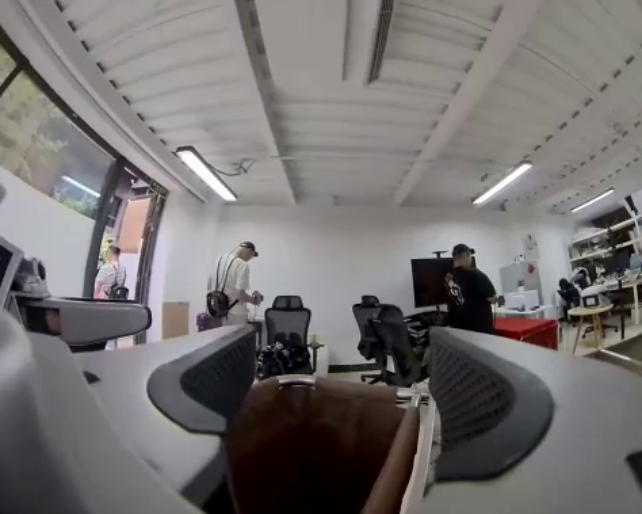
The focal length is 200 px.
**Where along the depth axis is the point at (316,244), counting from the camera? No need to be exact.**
around 3.5 m

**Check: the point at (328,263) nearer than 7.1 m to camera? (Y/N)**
Y

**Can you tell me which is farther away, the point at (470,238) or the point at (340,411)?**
the point at (470,238)

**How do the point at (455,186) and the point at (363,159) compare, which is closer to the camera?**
the point at (363,159)

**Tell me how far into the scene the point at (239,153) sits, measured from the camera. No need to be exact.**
around 2.4 m

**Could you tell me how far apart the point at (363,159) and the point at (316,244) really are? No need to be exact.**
around 1.6 m

